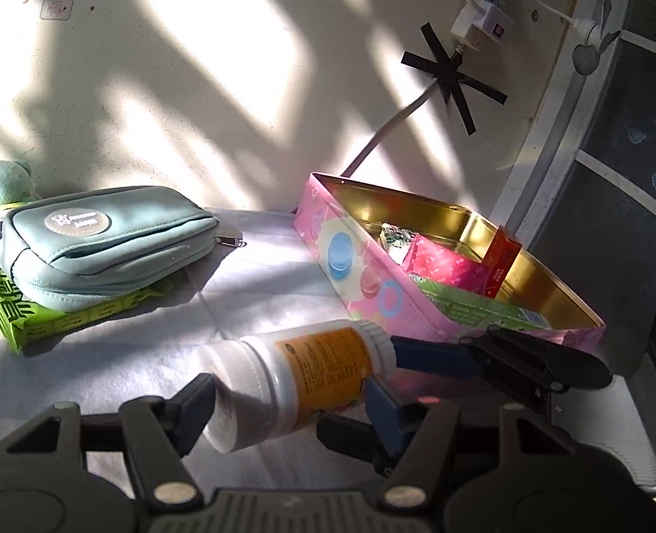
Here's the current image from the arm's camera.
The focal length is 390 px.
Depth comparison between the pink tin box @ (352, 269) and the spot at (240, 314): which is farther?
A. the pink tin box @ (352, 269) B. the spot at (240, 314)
A
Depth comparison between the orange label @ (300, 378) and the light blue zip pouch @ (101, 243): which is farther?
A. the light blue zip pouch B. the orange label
A
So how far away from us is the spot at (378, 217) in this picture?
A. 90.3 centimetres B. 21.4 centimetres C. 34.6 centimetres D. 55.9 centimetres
D
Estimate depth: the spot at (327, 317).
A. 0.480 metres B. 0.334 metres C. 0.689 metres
B
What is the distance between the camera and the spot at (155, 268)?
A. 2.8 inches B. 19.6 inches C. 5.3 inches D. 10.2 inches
D
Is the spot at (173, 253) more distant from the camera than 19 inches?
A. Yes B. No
B
